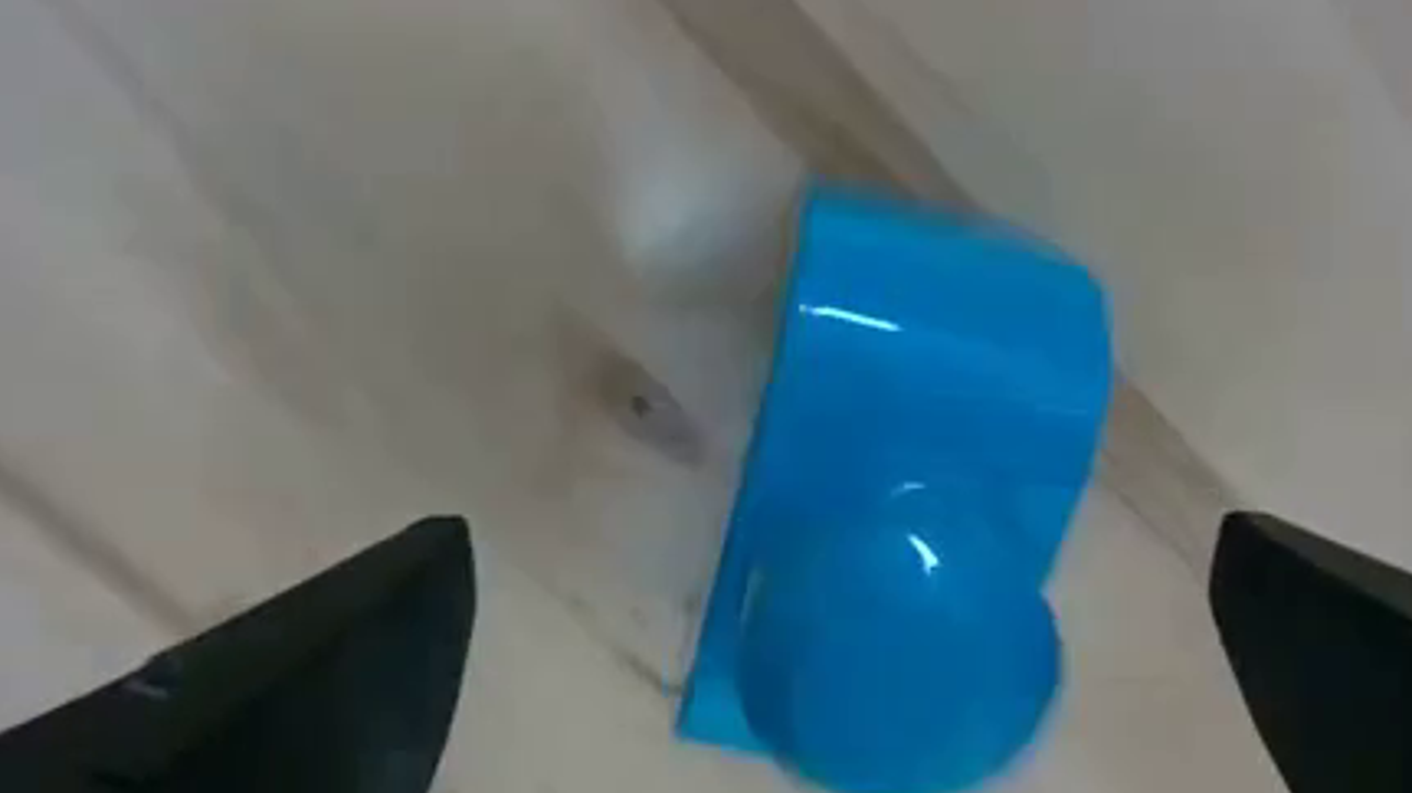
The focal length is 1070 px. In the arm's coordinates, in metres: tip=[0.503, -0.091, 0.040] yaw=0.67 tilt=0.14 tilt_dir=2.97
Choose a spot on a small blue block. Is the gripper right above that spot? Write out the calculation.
Small blue block: at (905, 545)
Spot straight below the gripper: (871, 569)
Gap right in the image ~ 0.002 m
Gap up in the image ~ 0.010 m
Image right, in the arm's axes = (cos(yaw), sin(yaw)) = (cos(0.67), sin(0.67)) = (0.784, 0.621)
Image up, in the arm's axes = (-sin(yaw), cos(yaw)) = (-0.621, 0.784)
Move = gap right * image right + gap up * image up = 0.002 * (0.784, 0.621) + 0.010 * (-0.621, 0.784) = (-0.005, 0.009) m
Target = tip + move = (0.503, -0.091) + (-0.005, 0.009) = (0.498, -0.082) m
Length of the move = sqrt((-0.005)**2 + 0.009**2) = 0.010 m
Lined up (within 0.02 m)? 0.010 < 0.02, so yes
